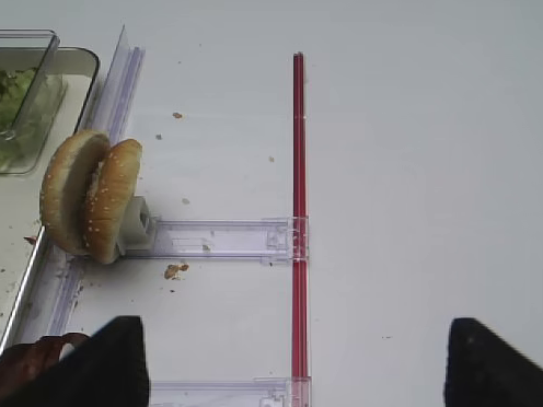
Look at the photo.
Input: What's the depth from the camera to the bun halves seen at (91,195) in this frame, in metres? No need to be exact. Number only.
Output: 0.35
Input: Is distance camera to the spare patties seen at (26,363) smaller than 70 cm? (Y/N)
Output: Y
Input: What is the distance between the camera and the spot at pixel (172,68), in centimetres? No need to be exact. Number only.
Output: 54
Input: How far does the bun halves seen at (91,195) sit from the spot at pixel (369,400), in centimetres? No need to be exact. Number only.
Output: 22
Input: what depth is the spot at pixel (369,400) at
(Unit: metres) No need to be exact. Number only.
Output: 0.34
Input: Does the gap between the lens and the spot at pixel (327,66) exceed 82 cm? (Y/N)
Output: N
